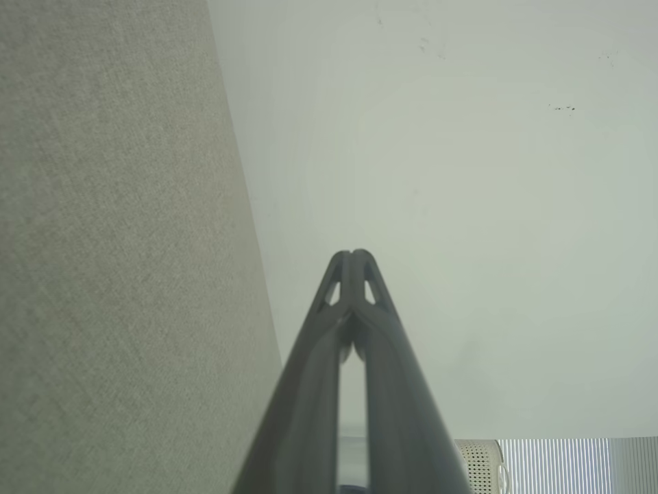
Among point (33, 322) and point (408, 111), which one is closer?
point (33, 322)

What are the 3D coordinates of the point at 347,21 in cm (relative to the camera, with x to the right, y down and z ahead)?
(2.7, -33.9, 48.5)

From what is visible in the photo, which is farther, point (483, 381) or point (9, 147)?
point (483, 381)

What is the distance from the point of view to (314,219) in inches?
27.44

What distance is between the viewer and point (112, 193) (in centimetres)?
19.1

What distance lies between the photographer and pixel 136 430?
0.22 metres

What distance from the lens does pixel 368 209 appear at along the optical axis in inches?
26.27

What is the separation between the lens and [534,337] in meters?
0.72

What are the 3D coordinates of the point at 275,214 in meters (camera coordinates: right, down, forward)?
(-0.107, -0.068, 0.700)

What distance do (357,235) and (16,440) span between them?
60.0cm

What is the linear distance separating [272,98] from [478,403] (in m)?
0.86

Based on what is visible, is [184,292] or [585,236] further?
[585,236]

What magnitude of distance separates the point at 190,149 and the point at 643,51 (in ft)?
2.12

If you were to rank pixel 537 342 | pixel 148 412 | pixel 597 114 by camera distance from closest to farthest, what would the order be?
pixel 148 412 < pixel 597 114 < pixel 537 342

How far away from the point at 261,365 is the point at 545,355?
687mm

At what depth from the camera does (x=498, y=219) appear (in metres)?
0.61

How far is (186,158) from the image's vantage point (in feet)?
0.86

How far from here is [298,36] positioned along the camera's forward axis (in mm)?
506

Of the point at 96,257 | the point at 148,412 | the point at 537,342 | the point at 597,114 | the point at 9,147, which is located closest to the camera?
the point at 9,147

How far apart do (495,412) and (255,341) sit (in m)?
0.76

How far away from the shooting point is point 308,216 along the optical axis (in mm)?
695

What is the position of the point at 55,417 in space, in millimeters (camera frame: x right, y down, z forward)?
(-128, 80, 165)

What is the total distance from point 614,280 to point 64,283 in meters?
0.85
